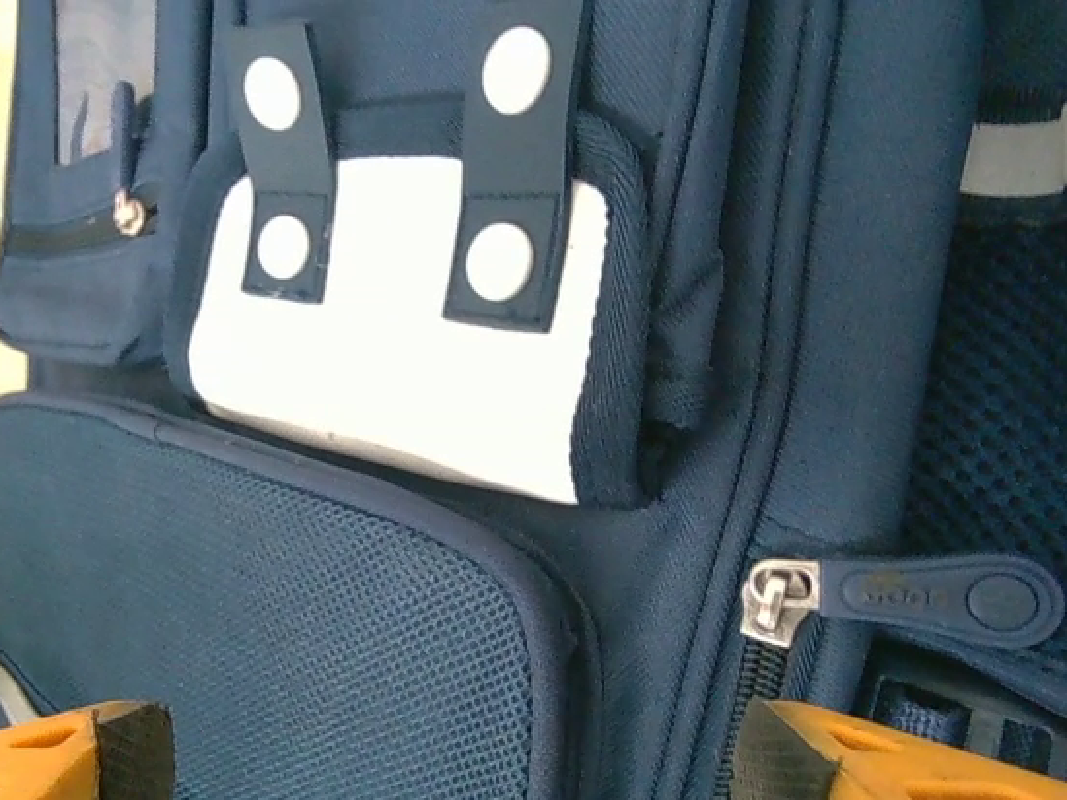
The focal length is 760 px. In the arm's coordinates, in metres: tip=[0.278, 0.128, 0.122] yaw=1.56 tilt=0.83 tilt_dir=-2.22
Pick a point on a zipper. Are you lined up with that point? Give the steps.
Zipper: at (974, 600)
Going straight down, the gripper lands at: (674, 658)
Error right in the picture ≈ 0.046 m
Error up in the picture ≈ 0.015 m
Picture right, in the arm's axes = (cos(yaw), sin(yaw)) = (cos(1.56), sin(1.56)) = (0.011, 1.000)
Picture up, in the arm's axes = (-sin(yaw), cos(yaw)) = (-1.000, 0.011)
Move = error right × picture right + error up × picture up = 0.046 × (0.011, 1.000) + 0.015 × (-1.000, 0.011) = (-0.014, 0.046) m
New position = tip + move = (0.278, 0.128) + (-0.014, 0.046) = (0.264, 0.174) m
Length of the move = √((-0.014)² + 0.046²) = 0.048 m
Lined up (within 0.02 m)? 0.048 ≥ 0.02, so no
